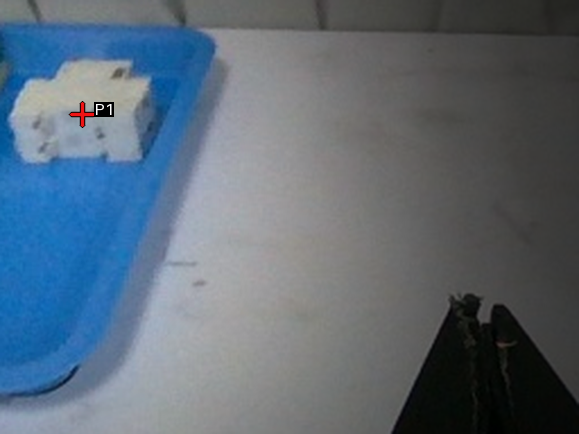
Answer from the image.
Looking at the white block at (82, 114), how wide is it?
Approx. 0.083 metres

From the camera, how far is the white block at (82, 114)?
Approx. 0.540 metres

